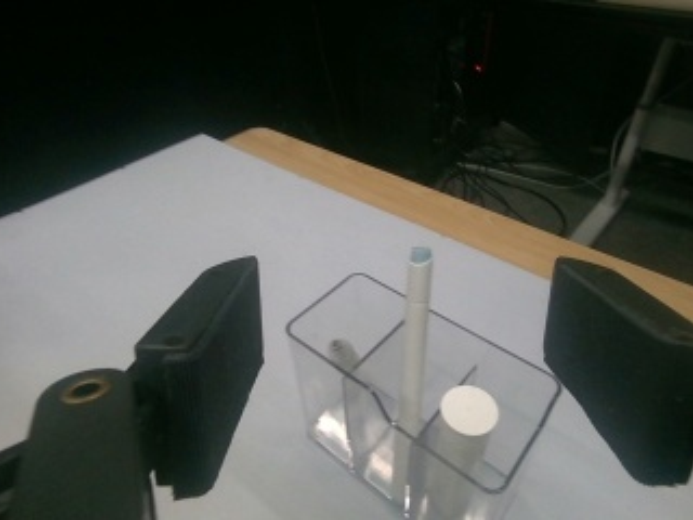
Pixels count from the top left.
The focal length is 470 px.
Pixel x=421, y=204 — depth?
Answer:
~553 millimeters
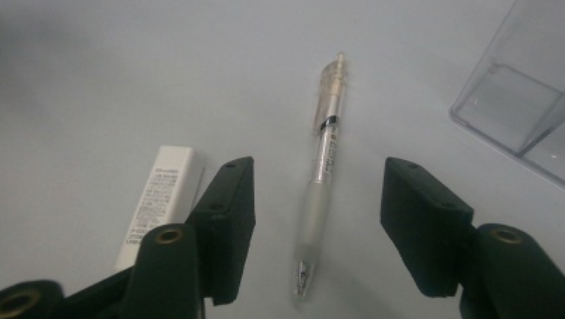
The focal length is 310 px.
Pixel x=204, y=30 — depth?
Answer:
~234 millimeters
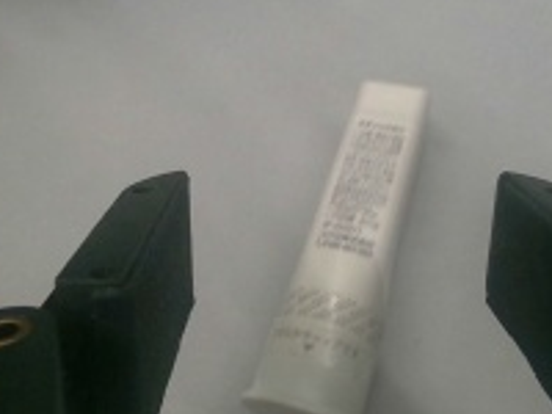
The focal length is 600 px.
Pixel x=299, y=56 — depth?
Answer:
~198 millimeters
